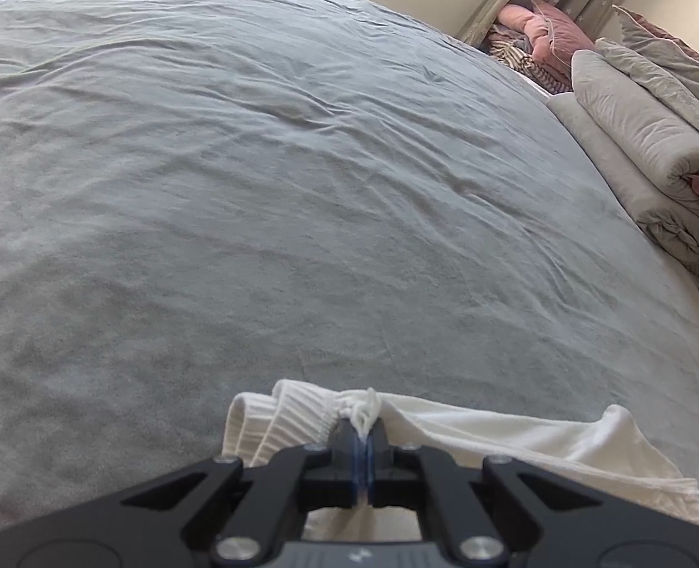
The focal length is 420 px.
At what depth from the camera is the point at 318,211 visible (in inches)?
10.85

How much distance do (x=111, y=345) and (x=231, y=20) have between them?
550 mm

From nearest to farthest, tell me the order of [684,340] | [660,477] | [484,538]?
[484,538]
[660,477]
[684,340]

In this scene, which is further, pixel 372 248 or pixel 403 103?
pixel 403 103

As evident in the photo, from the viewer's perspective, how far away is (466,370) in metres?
0.231

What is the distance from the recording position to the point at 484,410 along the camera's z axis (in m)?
0.210

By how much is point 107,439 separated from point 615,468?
285mm

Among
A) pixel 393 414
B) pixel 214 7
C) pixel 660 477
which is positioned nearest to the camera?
pixel 393 414

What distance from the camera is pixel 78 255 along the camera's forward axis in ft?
0.580

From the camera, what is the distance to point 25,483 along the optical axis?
0.105 metres

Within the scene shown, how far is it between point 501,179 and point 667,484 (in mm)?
367

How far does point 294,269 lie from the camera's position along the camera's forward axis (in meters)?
0.232

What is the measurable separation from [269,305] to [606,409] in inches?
9.57

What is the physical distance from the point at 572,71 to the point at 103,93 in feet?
3.748

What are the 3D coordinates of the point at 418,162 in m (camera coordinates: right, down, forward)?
(0.066, -0.119, 0.390)

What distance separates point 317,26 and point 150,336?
67.0 cm

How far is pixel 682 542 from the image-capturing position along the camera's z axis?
4.3 centimetres

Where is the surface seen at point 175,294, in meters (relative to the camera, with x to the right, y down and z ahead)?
(-0.084, 0.004, 0.190)

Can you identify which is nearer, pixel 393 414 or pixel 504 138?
pixel 393 414

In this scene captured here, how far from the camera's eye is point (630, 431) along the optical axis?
0.228 m

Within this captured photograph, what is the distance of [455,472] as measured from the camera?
8.5 cm

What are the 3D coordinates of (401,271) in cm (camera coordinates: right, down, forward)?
(3.3, -0.8, 26.6)

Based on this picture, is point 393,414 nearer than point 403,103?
Yes
